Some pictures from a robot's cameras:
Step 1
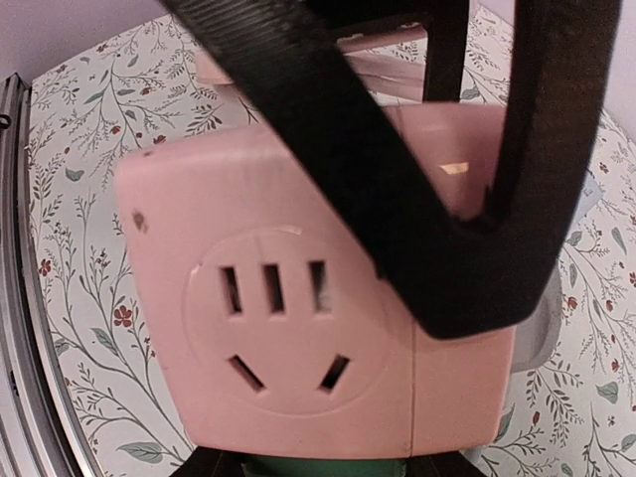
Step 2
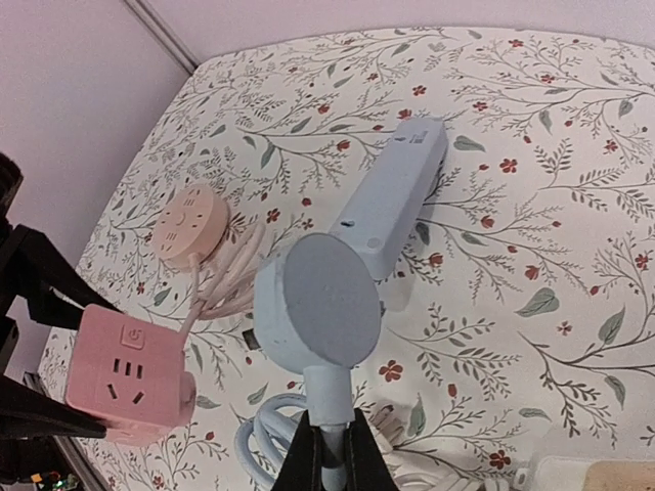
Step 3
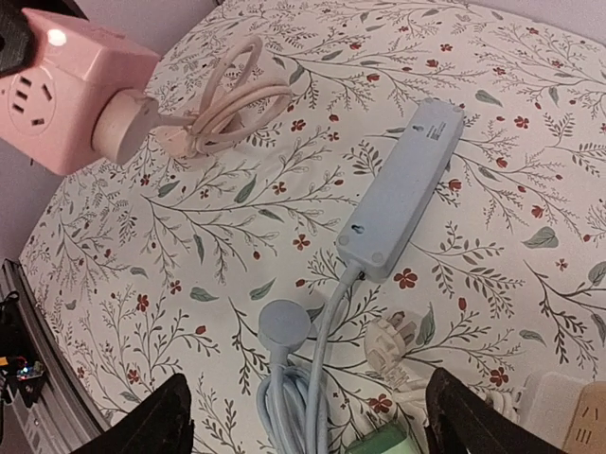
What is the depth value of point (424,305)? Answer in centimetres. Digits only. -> 22.4
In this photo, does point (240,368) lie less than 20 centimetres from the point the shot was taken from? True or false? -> false
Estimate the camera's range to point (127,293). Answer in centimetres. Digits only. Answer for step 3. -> 30.9
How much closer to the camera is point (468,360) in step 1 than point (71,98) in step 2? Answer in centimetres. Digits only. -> 43.1
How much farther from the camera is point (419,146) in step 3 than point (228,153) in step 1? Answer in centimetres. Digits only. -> 20.8
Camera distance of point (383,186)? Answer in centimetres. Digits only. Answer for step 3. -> 24.5
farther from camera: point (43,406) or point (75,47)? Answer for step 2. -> point (75,47)
